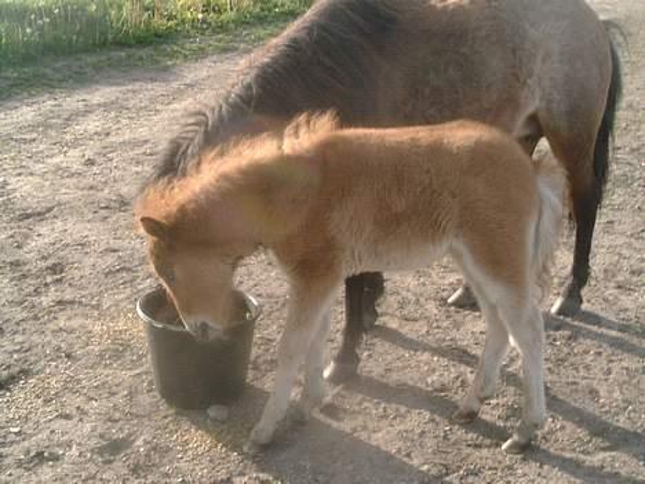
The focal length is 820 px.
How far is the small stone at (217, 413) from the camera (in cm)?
388.6
